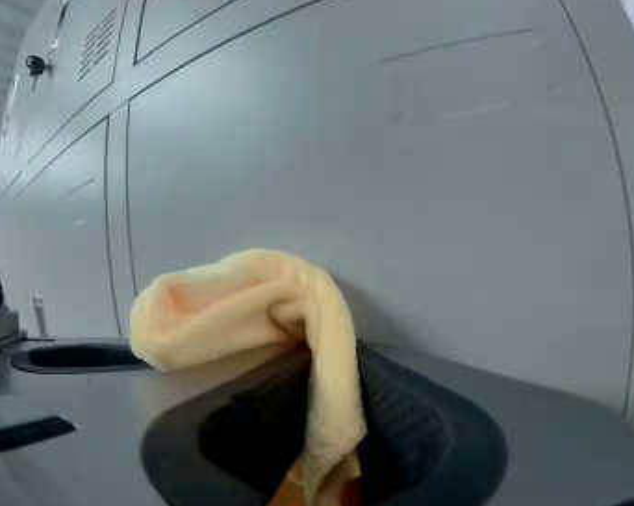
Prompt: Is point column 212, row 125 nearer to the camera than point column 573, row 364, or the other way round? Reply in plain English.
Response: Comparing point column 573, row 364 and point column 212, row 125, the smaller distance from the camera belongs to point column 573, row 364.

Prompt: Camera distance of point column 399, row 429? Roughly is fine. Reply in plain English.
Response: The estimated depth of point column 399, row 429 from the camera is 8 cm.

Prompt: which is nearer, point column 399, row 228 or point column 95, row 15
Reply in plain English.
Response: Between point column 399, row 228 and point column 95, row 15, the lens is nearest to point column 399, row 228.

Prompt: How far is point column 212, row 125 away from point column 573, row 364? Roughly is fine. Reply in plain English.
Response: The distance from point column 212, row 125 to point column 573, row 364 is 20 cm.

